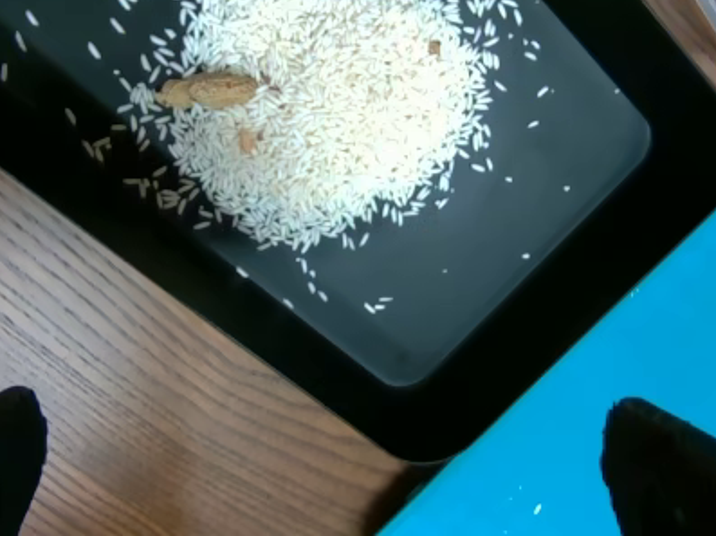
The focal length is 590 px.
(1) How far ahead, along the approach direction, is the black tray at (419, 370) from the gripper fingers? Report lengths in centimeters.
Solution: ~14.3cm
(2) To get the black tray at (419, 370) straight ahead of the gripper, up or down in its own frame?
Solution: Down
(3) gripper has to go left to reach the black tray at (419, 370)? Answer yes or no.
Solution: No
